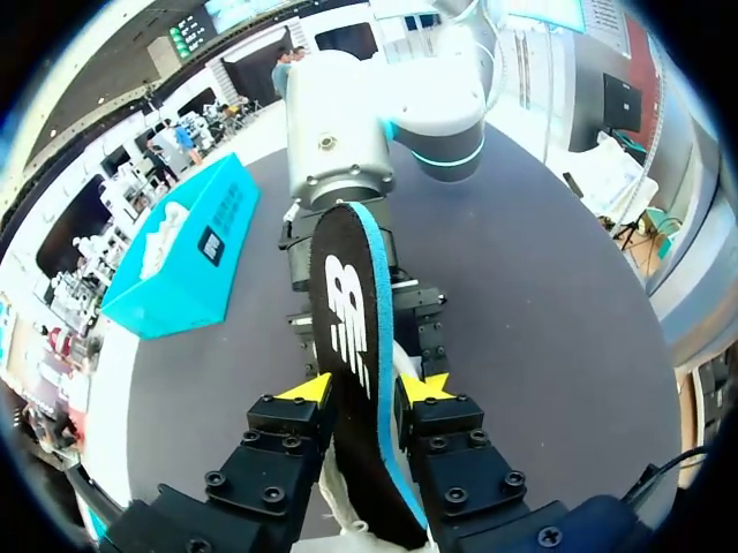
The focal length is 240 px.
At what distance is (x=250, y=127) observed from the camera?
444.3 cm

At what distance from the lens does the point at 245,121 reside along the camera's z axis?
4.751 metres

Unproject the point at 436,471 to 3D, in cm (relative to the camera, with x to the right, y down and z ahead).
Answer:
(2.0, 5.4, 5.2)

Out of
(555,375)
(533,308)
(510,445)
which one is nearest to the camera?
(510,445)

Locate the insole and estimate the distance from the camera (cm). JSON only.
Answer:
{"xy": [353, 335], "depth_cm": 10.7}

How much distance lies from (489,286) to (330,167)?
0.216 metres

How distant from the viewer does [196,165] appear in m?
4.220

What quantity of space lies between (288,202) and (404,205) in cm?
25.1

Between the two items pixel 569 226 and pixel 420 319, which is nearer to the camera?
pixel 420 319

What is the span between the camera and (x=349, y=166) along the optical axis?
16.7 centimetres

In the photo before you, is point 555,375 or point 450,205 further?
point 450,205

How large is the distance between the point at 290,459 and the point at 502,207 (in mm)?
394

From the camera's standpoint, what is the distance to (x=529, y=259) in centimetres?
26.5

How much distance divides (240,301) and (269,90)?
271.67 inches

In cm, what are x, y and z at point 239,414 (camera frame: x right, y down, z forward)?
(-16.0, 16.6, 24.4)

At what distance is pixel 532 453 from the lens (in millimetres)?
148

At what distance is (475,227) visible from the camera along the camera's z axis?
317mm

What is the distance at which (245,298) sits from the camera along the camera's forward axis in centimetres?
35.2
